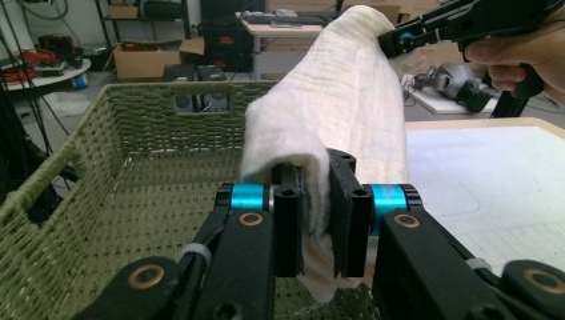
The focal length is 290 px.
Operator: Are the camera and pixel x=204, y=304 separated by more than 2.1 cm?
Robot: yes
